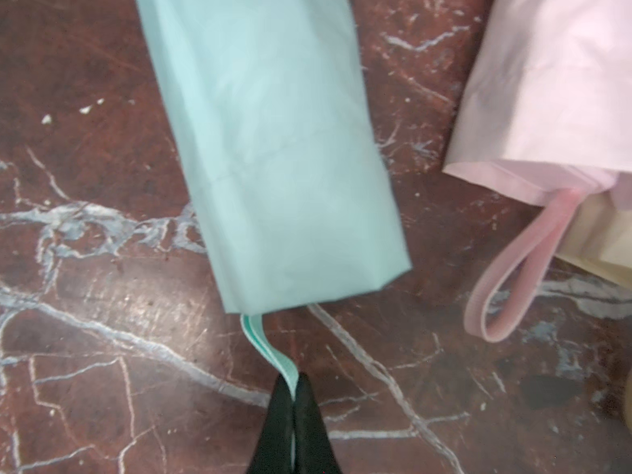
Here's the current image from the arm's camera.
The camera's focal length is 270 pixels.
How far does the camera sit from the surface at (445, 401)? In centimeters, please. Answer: 12.7 centimeters
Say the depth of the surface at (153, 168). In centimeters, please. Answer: 10.5 centimeters
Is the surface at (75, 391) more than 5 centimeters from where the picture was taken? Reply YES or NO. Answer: YES
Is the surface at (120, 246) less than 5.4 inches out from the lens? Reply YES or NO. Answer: YES
